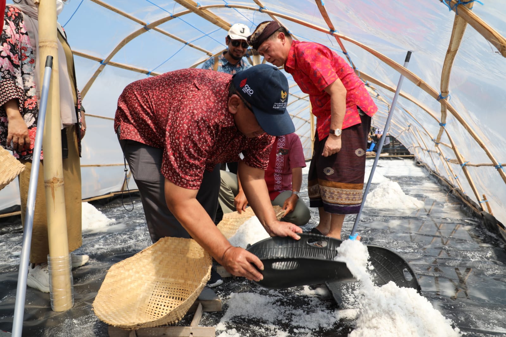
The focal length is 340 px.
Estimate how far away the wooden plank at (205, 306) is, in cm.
161.2
